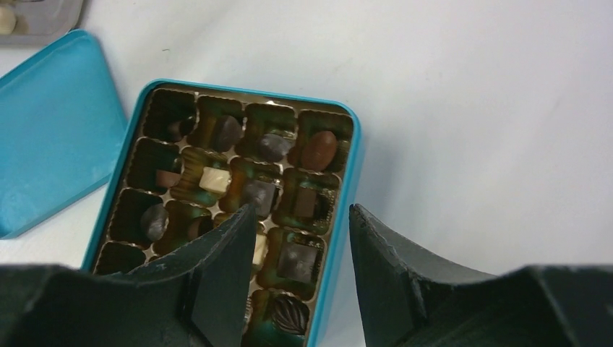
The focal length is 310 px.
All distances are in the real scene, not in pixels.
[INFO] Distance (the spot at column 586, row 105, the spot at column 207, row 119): 293 mm
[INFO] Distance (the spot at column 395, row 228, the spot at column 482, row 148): 92 mm
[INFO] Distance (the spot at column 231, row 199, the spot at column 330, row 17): 193 mm
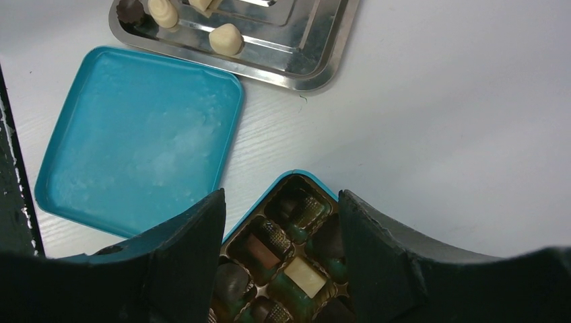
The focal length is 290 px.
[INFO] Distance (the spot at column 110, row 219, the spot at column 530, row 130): 412 mm
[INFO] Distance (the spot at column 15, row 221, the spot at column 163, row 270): 345 mm
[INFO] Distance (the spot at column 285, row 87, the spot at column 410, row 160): 139 mm
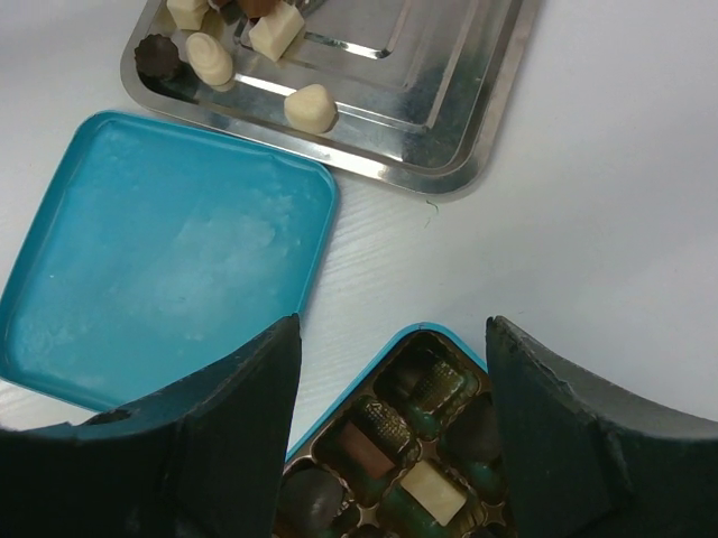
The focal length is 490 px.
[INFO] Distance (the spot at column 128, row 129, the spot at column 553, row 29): 297 mm
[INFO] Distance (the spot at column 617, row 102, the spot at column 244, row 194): 251 mm
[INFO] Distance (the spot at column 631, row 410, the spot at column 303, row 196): 266 mm
